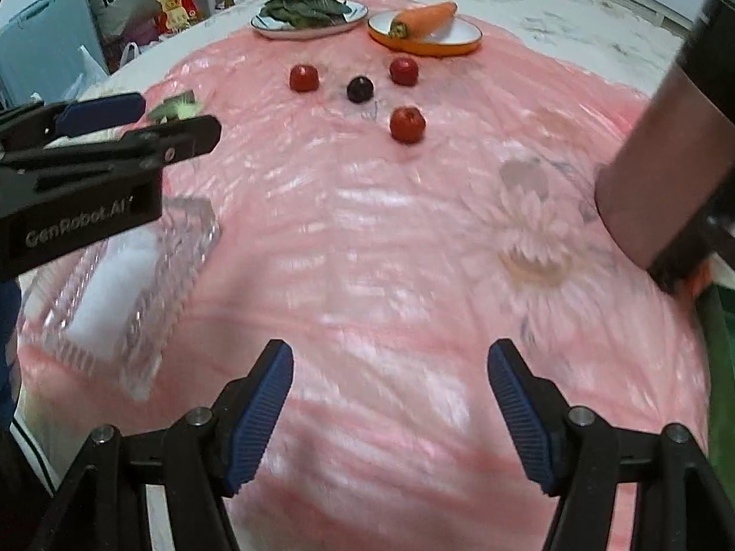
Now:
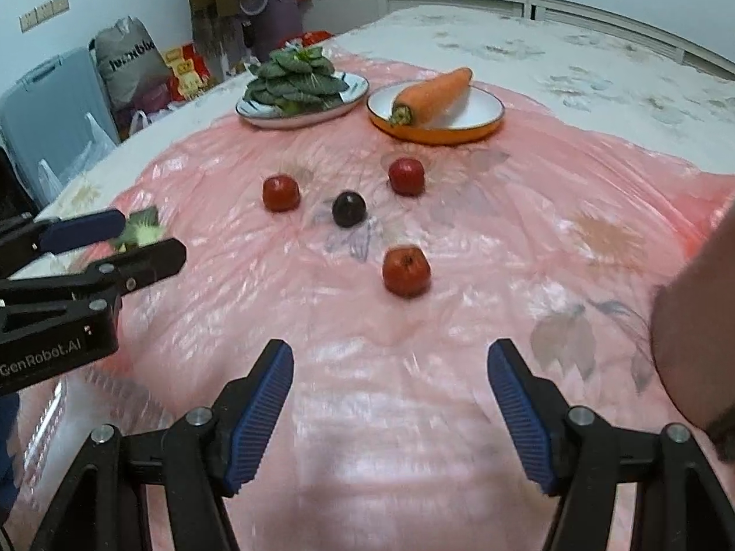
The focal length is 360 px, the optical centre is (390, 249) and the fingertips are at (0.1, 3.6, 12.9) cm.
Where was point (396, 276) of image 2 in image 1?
[401, 125]
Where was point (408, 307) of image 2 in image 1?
[409, 148]
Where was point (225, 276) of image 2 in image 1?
[262, 131]
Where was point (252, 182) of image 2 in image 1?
[277, 72]
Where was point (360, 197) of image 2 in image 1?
[369, 80]
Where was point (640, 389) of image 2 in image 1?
[586, 221]
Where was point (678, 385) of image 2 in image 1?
[618, 226]
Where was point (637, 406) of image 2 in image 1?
[584, 230]
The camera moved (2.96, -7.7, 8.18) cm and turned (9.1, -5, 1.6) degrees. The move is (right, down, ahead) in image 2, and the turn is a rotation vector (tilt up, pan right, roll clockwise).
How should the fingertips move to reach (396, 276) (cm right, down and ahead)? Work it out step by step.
Match in image 1: (401, 125)
Lens distortion: too large to triangulate
Depth ≈ 22.5 cm
Right of the camera = (x − centre x) × depth / focal length = (396 − 390) × 22.5 / 360 = 0.4 cm
Down from the camera = (y − centre y) × depth / focal length = (276 − 249) × 22.5 / 360 = 1.7 cm
Offset = (right, down, depth) − fingertips = (0.4, 1.7, 22.5) − (0.1, 3.6, 12.9) = (0.3, -1.9, 9.6) cm
If I closed now, would that point be between the fingertips? no
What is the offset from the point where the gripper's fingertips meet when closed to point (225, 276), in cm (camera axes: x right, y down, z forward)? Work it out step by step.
Match in image 1: (262, 131)
Lens distortion: too large to triangulate
Depth ≈ 24.5 cm
Right of the camera ≈ -12.1 cm
Down from the camera ≈ 2.0 cm
Offset = (right, down, depth) − fingertips = (-12.1, 2.0, 24.5) − (0.1, 3.6, 12.9) = (-12.2, -1.6, 11.6) cm
If I closed now, would that point be between the fingertips? no
